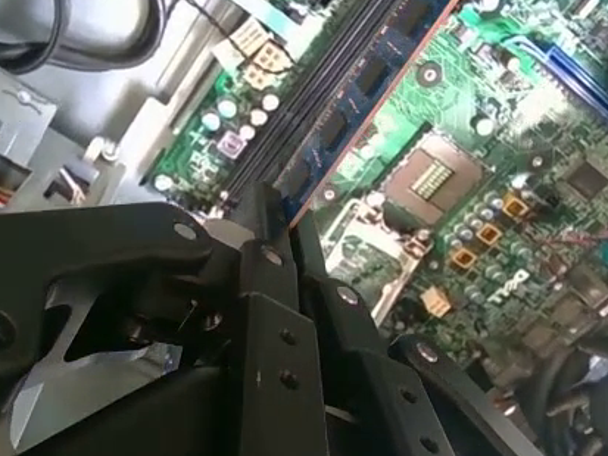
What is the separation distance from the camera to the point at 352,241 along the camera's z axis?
31.7 centimetres

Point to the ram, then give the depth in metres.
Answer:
(373, 69), 0.145 metres

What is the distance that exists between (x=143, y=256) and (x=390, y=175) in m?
0.213

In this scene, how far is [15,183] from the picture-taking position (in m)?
0.274

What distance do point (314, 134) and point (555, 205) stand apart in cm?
20.0

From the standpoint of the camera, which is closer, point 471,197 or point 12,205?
point 12,205

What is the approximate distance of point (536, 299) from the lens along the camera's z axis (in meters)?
0.346

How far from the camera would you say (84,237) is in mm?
91

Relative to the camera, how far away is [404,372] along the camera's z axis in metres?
0.098

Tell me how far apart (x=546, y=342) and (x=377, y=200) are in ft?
0.469

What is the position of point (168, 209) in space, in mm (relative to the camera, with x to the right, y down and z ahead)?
(-27, -4, 114)

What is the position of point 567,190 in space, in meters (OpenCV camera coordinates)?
(0.136, -0.019, 0.313)

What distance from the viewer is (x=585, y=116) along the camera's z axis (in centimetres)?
29.5

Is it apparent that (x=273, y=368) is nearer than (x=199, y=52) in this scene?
Yes

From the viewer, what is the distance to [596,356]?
11.27 inches

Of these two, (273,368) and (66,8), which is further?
(66,8)

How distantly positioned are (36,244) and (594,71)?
276 mm

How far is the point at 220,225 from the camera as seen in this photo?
0.131 metres
